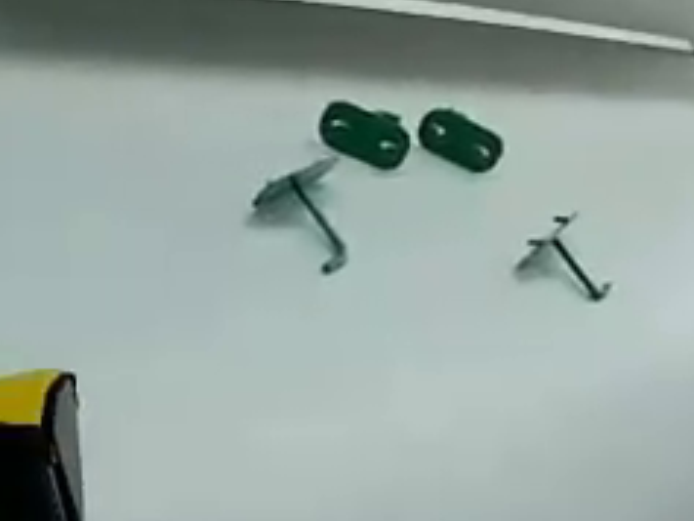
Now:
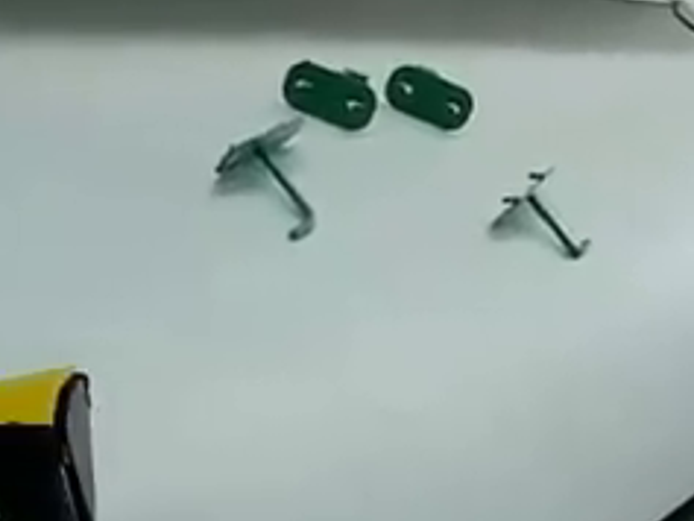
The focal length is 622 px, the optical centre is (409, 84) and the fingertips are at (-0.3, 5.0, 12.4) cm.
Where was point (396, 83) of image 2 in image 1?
[429, 125]
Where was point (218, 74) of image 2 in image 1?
[255, 110]
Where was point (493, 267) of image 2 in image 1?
[516, 309]
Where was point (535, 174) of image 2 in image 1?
[560, 218]
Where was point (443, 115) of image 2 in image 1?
[473, 158]
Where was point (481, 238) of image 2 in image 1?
[506, 279]
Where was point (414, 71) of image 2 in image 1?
[446, 114]
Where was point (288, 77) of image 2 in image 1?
[324, 116]
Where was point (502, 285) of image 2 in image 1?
[524, 327]
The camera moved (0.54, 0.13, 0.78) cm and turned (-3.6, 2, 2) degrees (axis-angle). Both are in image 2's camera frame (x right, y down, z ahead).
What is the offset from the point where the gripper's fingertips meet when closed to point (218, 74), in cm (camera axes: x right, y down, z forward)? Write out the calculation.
In image 1: (255, 110)
Lens distortion: too large to triangulate
Depth ≈ 29.4 cm
Right of the camera ≈ -9.4 cm
Down from the camera ≈ -0.5 cm
From the fingertips = (right, down, depth) - fingertips = (-9.4, -0.5, 29.4) - (-0.3, 5.0, 12.4) = (-9.1, -5.5, 17.0) cm
Would the fingertips close on that exact spot? no
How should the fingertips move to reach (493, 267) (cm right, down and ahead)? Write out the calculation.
In image 1: (516, 309)
Lens distortion: too large to triangulate
Depth ≈ 25.6 cm
Right of the camera ≈ 3.6 cm
Down from the camera ≈ 7.8 cm
From the fingertips = (right, down, depth) - fingertips = (3.6, 7.8, 25.6) - (-0.3, 5.0, 12.4) = (3.9, 2.8, 13.2) cm
Would the fingertips close on that exact spot? no
